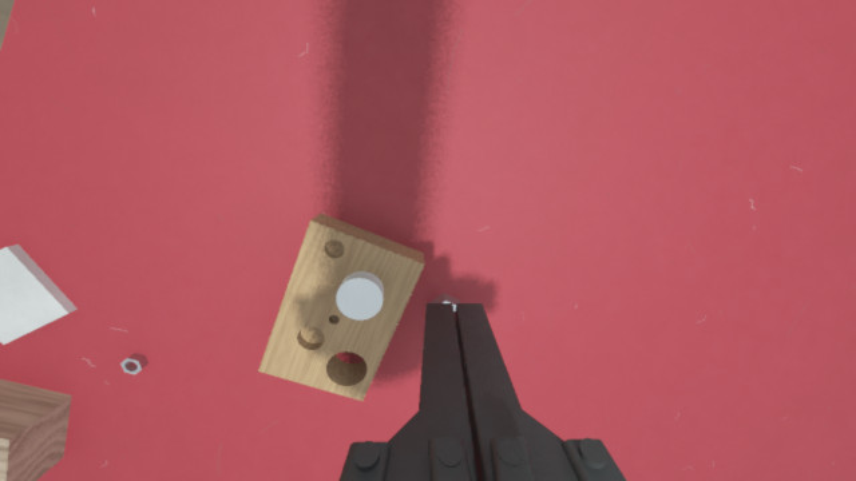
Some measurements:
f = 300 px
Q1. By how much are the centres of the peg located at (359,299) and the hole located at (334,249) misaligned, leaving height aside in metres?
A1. 0.035

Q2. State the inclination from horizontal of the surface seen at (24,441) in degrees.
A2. 90

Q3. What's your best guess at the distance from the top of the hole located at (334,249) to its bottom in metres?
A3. 0.006

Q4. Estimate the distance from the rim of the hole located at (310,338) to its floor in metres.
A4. 0.008

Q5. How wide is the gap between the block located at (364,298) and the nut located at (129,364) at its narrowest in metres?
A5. 0.095

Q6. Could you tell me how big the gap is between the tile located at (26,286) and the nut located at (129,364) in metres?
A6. 0.049

